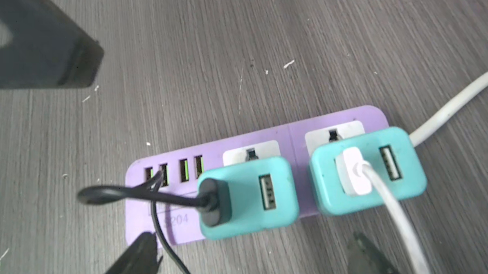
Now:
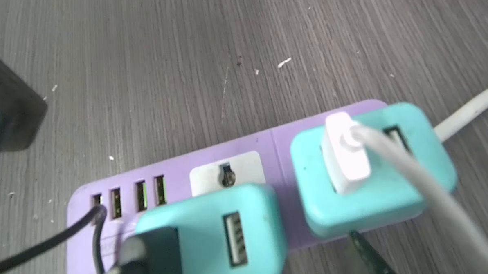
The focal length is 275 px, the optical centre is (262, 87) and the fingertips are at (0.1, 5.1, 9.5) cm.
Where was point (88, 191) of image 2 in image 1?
[142, 164]
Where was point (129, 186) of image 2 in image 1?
[175, 162]
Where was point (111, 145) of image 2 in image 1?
[147, 134]
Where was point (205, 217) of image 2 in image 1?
[247, 176]
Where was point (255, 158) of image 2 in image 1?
[275, 145]
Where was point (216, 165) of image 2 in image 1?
[244, 149]
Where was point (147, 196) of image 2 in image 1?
[188, 171]
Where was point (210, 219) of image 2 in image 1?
[250, 177]
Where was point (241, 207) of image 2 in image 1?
[271, 171]
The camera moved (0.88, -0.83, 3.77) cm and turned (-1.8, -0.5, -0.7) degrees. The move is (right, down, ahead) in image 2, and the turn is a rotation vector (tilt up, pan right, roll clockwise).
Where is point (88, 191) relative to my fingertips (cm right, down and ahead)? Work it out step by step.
In image 1: (142, 164)
Lens distortion: small
With the camera's turn undone = (142, 164) rotated by (1.8, 0.5, 0.7) degrees = (145, 153)
Shift in x = 145 - 88 = 57 px
Pixels from centre = 145 - 262 = -117 px
Depth = (focal length × move right - pixels from centre × move ahead) / shift = (275 × 0.88 - (-117) × 3.77) / 57 = (242 - (-441.09)) / 57 = 683.09 / 57 = 12.0 cm
Right of the camera ≈ -7.6 cm
Down from the camera ≈ 4.2 cm
From the fingertips = (right, down, depth) - fingertips = (-7.6, 4.2, 12.0) - (0.1, 5.1, 9.5) = (-7.7, -0.9, 2.5) cm
Between the fingers? no
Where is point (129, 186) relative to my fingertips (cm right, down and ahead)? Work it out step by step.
In image 1: (175, 162)
Lens distortion: small
With the camera's turn undone = (175, 162) rotated by (1.8, 0.5, 0.7) degrees = (177, 152)
Shift in x = 177 - 129 = 48 px
Pixels from centre = 177 - 262 = -85 px
Depth = (focal length × move right - pixels from centre × move ahead) / shift = (275 × 0.88 - (-85) × 3.77) / 48 = (242 - (-320.45)) / 48 = 562.45 / 48 = 11.7 cm
Right of the camera ≈ -5.6 cm
Down from the camera ≈ 3.9 cm
From the fingertips = (right, down, depth) - fingertips = (-5.6, 3.9, 11.7) - (0.1, 5.1, 9.5) = (-5.7, -1.2, 2.2) cm
Between the fingers? no
